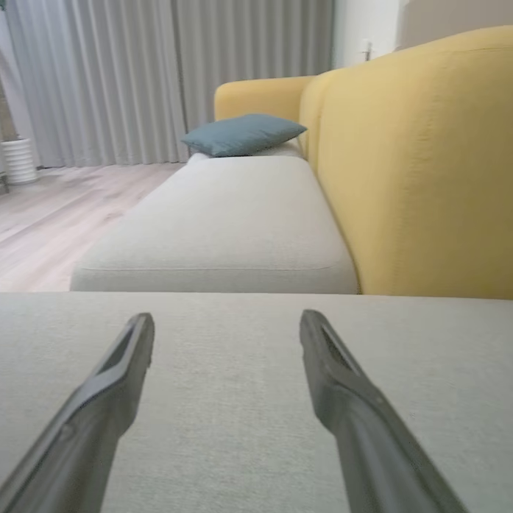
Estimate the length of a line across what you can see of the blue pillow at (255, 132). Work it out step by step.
Physical size: about 53.1 cm
Edges: (190, 147), (298, 124)
Size in pixels = sqrt((298 - 190)^2 + (147 - 124)^2) = 110 px
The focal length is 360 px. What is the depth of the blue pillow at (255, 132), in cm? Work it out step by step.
Distance from the camera = focal length * physical size / size in pixels = 360 * 53.1 / 110 = 173.8 cm
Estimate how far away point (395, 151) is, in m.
0.524
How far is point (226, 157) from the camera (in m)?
1.634
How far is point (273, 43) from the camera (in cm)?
319.5
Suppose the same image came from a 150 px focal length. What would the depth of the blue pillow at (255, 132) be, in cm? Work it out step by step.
Distance from the camera = focal length * physical size / size in pixels = 150 * 53.1 / 110 = 72.4 cm
